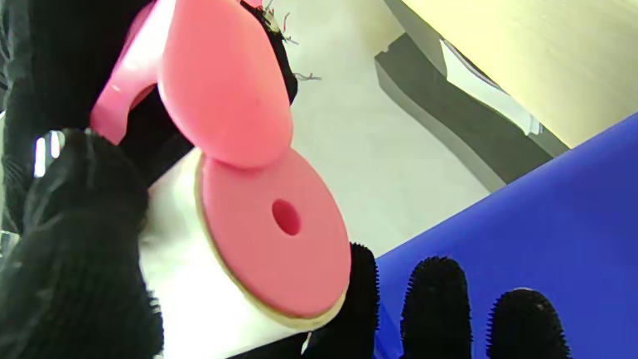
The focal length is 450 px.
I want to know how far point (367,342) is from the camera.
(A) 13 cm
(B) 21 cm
A
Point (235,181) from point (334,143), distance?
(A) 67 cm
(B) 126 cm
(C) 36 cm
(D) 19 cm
A
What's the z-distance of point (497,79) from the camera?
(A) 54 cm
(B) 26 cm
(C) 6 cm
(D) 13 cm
A
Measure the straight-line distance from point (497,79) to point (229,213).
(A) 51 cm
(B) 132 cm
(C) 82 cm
A
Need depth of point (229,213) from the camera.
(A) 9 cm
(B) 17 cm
A
